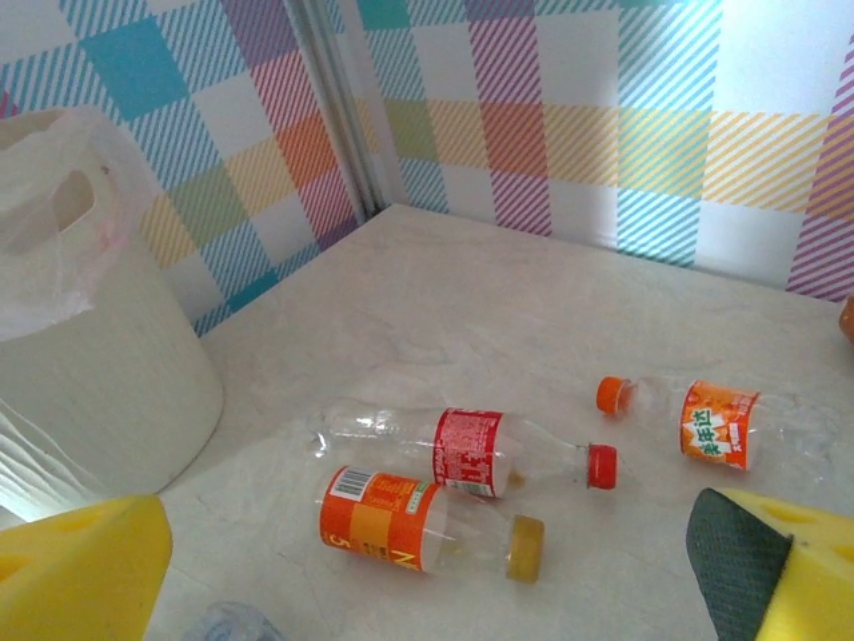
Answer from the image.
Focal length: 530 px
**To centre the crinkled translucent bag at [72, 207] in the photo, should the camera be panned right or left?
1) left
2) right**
1

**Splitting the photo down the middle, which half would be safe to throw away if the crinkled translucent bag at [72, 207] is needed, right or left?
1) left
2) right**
2

